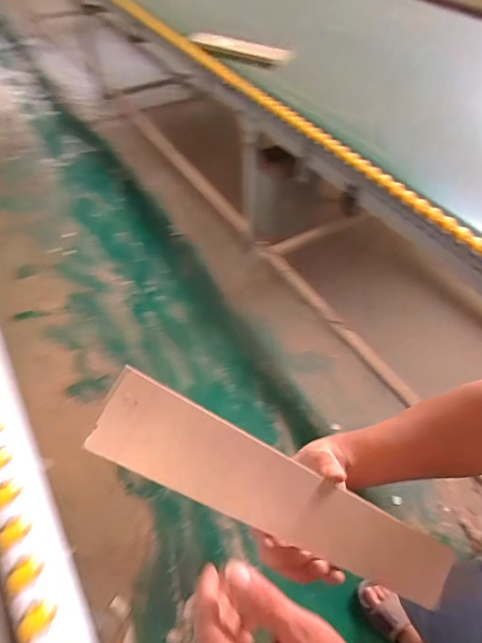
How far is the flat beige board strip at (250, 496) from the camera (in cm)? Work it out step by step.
Edges: (103, 407), (446, 577)
Actual span ≈ 33.2 cm
Span in the image = √((446 − 103)² + (577 − 407)²) = 383 px
Focal length ≈ 410 px
Depth = focal length × actual span / span in the image = 410 × 33.2 / 383 = 35.5 cm
